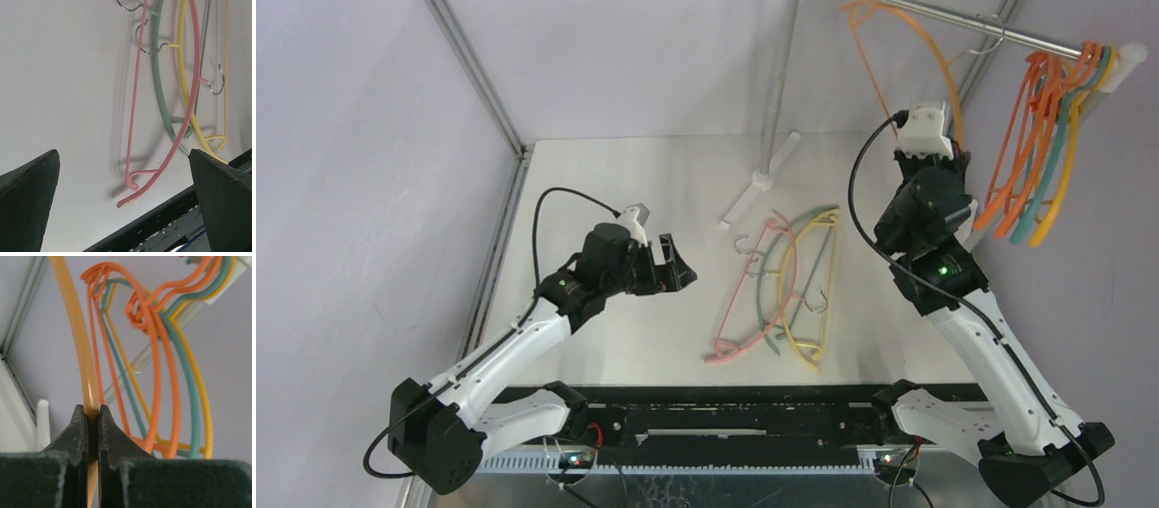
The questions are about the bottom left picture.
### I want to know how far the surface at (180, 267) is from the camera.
Depth: 0.378 m.

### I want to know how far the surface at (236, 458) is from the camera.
Depth: 0.373 m.

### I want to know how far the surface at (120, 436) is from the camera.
Depth: 0.091 m.

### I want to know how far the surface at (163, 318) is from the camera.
Depth: 0.268 m.

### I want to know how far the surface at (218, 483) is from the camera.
Depth: 0.033 m.

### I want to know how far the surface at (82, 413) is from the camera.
Depth: 0.119 m.

